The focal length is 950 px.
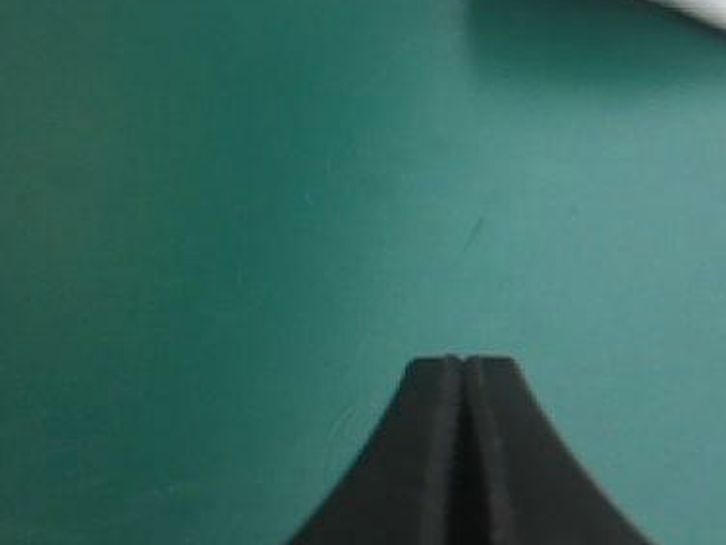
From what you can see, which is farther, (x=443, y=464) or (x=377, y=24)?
(x=377, y=24)

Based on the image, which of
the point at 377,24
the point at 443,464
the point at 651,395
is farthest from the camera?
the point at 377,24

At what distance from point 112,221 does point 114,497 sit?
0.355 ft

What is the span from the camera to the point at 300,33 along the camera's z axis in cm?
41.9

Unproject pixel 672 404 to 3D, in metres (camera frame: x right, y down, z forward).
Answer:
(0.104, 0.044, 0.319)

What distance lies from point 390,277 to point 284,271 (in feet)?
0.13

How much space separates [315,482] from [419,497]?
24.0 centimetres

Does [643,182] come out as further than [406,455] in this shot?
Yes

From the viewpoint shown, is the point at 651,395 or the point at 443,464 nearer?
the point at 443,464

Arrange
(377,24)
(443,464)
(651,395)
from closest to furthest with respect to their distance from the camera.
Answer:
1. (443,464)
2. (651,395)
3. (377,24)

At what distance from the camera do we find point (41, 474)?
1.100 feet

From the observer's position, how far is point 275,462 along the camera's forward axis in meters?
0.33

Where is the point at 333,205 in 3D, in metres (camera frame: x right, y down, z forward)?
(-0.012, -0.026, 0.374)

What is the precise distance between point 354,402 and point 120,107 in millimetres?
169

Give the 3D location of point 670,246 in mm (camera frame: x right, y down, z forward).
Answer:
(114, -9, 348)

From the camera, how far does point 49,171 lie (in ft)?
1.30

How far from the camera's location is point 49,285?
37.1cm

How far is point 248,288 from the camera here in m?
0.36

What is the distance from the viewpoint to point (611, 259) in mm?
348

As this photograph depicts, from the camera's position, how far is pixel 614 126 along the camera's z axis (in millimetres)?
376

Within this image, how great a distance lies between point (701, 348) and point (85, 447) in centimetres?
21.2

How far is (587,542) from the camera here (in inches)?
3.12

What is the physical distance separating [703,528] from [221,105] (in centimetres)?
24.7
